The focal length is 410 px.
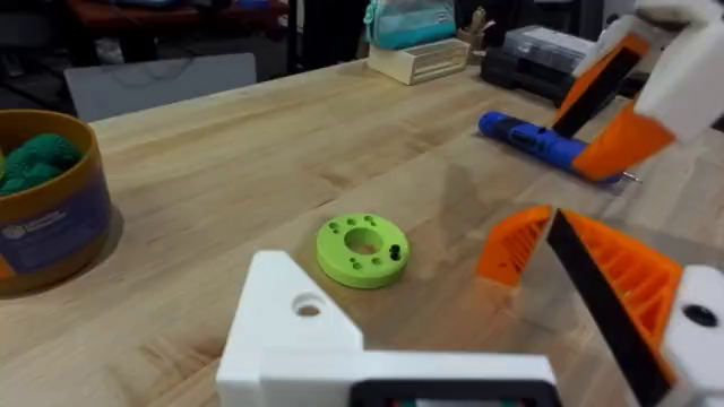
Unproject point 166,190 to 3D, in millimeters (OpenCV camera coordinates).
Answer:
(-210, -19, 450)

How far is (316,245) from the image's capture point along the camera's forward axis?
38.9 centimetres

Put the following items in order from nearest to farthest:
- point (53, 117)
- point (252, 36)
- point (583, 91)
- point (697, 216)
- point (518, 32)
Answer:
point (583, 91) < point (53, 117) < point (697, 216) < point (518, 32) < point (252, 36)

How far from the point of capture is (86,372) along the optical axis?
28.4 cm

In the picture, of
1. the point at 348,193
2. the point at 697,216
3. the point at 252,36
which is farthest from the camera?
the point at 252,36

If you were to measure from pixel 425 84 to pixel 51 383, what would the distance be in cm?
70.4

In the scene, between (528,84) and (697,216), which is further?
(528,84)

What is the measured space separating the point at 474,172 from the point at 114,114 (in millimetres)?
1317

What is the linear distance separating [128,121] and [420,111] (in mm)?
436

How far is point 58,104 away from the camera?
88.90 inches

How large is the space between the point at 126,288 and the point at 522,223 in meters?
0.337

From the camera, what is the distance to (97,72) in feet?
4.332

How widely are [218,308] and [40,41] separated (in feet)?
7.390

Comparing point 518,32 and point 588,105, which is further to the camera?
point 518,32

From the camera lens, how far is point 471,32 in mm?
889

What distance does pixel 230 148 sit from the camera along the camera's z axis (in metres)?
0.531

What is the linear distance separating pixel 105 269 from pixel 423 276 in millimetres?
283

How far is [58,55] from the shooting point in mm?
2538

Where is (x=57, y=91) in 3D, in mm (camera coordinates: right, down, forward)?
(-1739, -672, 2373)

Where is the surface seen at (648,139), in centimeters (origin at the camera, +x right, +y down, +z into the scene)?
(16.5, -3.9, 23.4)

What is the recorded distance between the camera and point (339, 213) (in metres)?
0.452

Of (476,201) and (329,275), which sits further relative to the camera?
(476,201)

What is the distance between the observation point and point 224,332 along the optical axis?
32.0 centimetres
